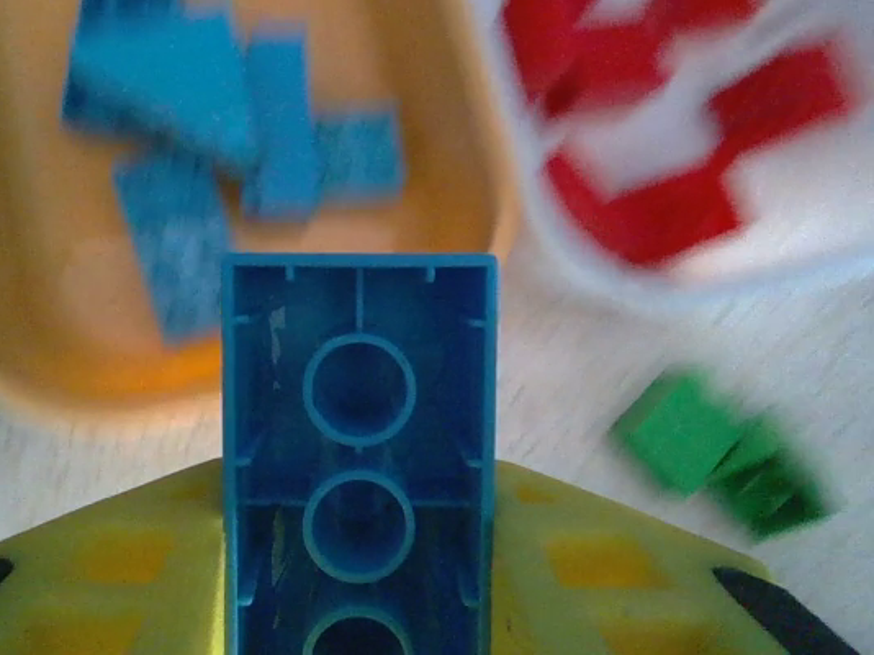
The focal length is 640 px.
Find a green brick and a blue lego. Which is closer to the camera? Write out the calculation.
Green brick: pixel (675, 429), depth ≈ 23.4 cm
Blue lego: pixel (359, 467), depth ≈ 7.6 cm
Comparison: 7.6 < 23.4
Closer: blue lego
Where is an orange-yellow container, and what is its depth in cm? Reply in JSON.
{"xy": [35, 298], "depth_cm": 21.3}
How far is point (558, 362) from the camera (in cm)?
24.8
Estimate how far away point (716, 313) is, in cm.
26.1
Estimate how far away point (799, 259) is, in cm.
27.1
